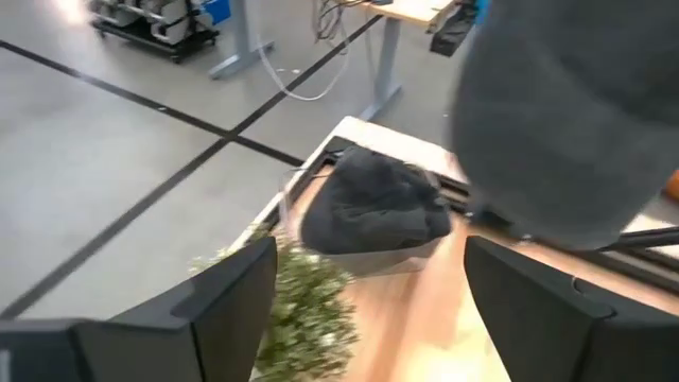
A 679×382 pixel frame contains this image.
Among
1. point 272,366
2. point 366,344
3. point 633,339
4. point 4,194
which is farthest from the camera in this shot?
point 4,194

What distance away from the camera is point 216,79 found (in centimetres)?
259.5

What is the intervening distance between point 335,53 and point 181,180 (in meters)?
1.82

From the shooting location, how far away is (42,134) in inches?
79.36

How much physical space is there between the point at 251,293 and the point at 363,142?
2.418ft

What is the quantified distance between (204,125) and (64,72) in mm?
1274

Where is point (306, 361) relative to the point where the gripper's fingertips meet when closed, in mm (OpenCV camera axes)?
(-44, 139, 214)

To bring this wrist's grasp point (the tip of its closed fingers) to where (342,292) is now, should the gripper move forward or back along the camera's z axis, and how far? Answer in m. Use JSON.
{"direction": "forward", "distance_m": 0.253}

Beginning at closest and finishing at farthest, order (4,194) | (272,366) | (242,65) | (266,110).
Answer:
(272,366) < (4,194) < (266,110) < (242,65)

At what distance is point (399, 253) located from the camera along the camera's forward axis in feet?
1.68

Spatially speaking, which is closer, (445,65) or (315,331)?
(315,331)

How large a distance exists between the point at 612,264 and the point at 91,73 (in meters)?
3.18

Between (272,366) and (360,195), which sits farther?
(360,195)

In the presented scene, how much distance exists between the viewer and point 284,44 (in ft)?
10.08

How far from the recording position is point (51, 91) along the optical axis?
231.8 centimetres

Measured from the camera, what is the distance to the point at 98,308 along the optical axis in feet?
4.37

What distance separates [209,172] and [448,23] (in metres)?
1.56

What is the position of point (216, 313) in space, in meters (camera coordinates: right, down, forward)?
(-0.024, 0.023, 0.066)

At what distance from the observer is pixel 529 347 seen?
0.251ft

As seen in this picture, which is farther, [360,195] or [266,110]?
[266,110]

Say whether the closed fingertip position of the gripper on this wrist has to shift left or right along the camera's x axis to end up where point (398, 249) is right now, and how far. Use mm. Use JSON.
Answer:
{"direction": "right", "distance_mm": 72}

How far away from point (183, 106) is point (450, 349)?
234.5 centimetres

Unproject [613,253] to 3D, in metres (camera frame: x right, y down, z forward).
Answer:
(0.498, 0.108, 0.624)

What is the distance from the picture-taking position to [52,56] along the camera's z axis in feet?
8.59

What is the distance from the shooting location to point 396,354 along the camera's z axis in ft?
1.60

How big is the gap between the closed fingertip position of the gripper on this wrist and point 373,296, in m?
0.46

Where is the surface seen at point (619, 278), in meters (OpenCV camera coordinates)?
(0.493, 0.150, 0.605)
